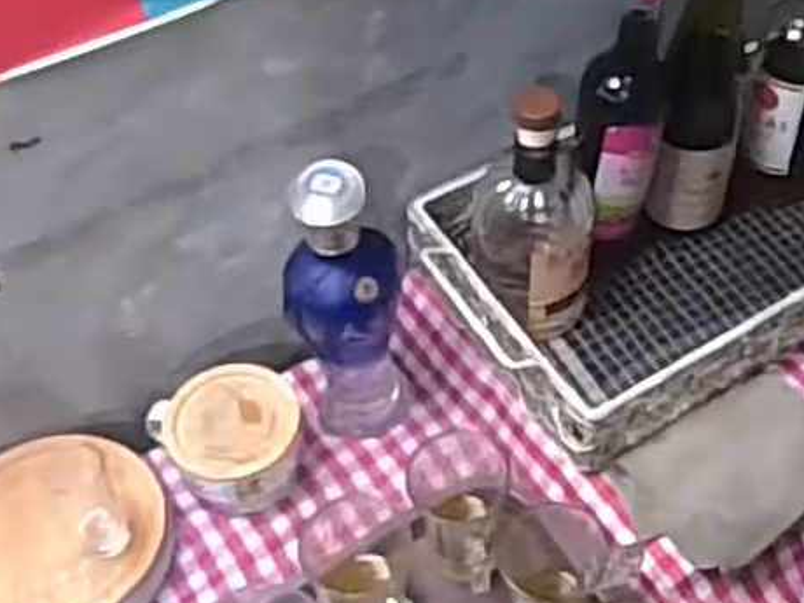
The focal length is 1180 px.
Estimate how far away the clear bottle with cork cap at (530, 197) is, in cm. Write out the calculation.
Endpoints: (550, 87), (523, 327)
Real size ≈ 18.2 cm
Size in pixels = √((550 - 523)² + (327 - 87)²) = 242 px
Depth = focal length · real size / size in pixels = 1180 · 18.2 / 242 = 88.7 cm
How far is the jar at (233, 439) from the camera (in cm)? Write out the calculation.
Endpoints: (146, 422), (302, 422)
Real size ≈ 11.9 cm
Size in pixels = 302 - 146 = 156 px
Depth = focal length · real size / size in pixels = 1180 · 11.9 / 156 = 90.0 cm
